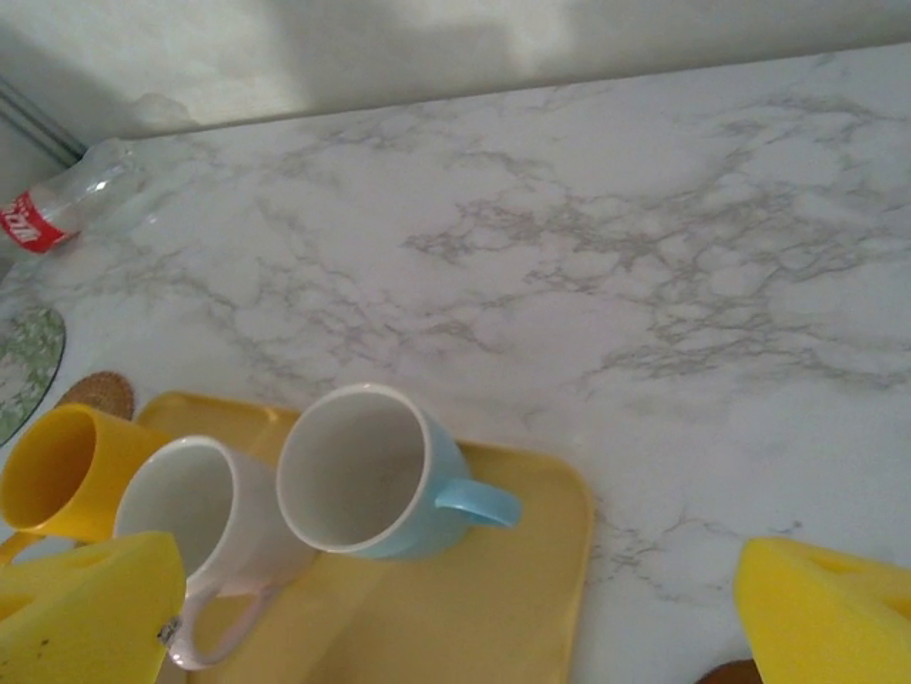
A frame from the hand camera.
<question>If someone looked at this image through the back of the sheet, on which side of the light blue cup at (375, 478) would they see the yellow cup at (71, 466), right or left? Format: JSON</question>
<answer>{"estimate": "right"}</answer>
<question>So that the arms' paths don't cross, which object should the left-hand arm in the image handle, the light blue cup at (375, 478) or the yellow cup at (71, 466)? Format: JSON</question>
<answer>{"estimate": "the yellow cup"}</answer>
